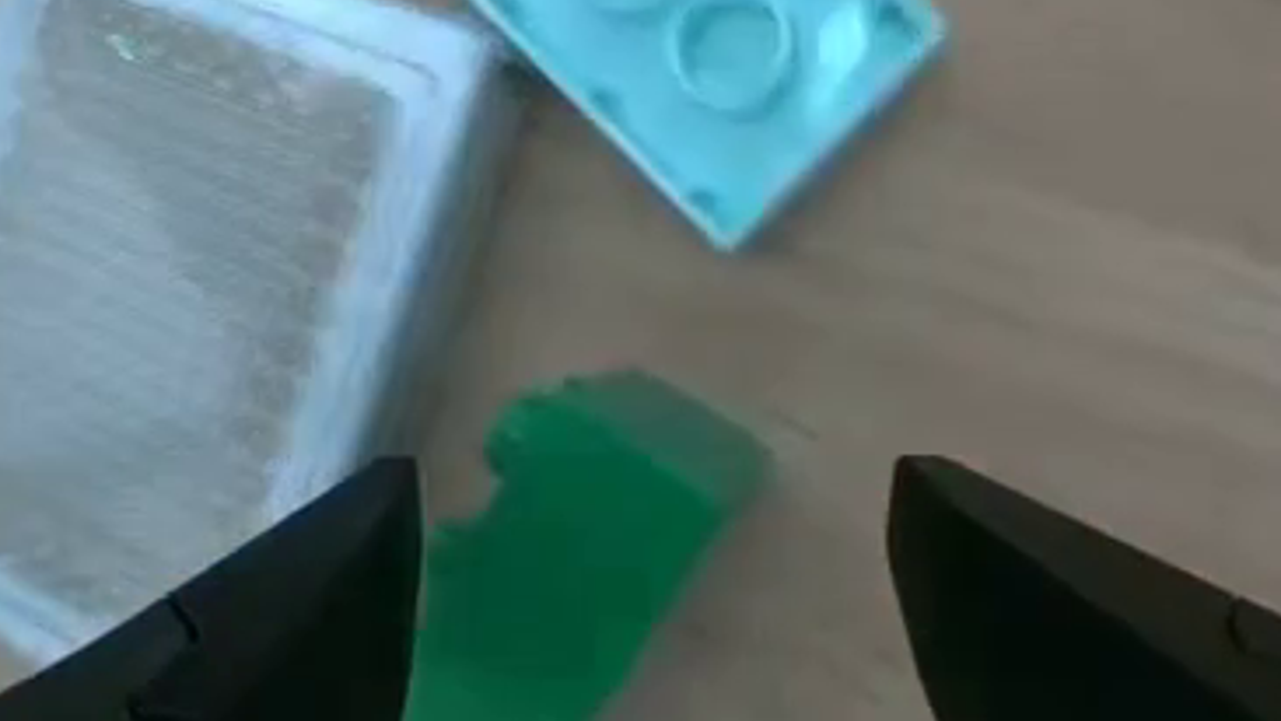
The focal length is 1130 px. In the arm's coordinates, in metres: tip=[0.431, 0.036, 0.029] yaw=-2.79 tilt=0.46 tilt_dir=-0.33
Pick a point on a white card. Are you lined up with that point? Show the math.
White card: at (173, 302)
Where the gripper would land: (652, 498)
Error right in the picture: about -0.062 m
Error up in the picture: about 0.016 m
Picture right, in the arm's axes = (cos(yaw), sin(yaw)) = (cos(-2.79), sin(-2.79)) = (-0.939, -0.344)
Picture up, in the arm's axes = (-sin(yaw), cos(yaw)) = (0.344, -0.939)
Move = error right * picture right + error up * picture up = -0.062 * (-0.939, -0.344) + 0.016 * (0.344, -0.939) = (0.064, 0.006) m
Goal = tip + move = (0.431, 0.036) + (0.064, 0.006) = (0.495, 0.042) m
Distance to move = sqrt(0.064^2 + 0.006^2) = 0.064 m
Lined up (within 0.02 m)? 0.064 >= 0.02, so no
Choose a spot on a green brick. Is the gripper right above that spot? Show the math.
Green brick: at (558, 589)
Where the gripper would land: (652, 498)
Error right in the picture: about -0.008 m
Error up in the picture: about -0.009 m
Picture right, in the arm's axes = (cos(yaw), sin(yaw)) = (cos(-2.79), sin(-2.79)) = (-0.939, -0.344)
Picture up, in the arm's axes = (-sin(yaw), cos(yaw)) = (0.344, -0.939)
Move = error right * picture right + error up * picture up = -0.008 * (-0.939, -0.344) + (-0.009) * (0.344, -0.939) = (0.004, 0.011) m
Goal = tip + move = (0.431, 0.036) + (0.004, 0.011) = (0.435, 0.047) m
Distance to move = sqrt(0.004^2 + 0.011^2) = 0.012 m
Lined up (within 0.02 m)? 0.012 < 0.02, so yes
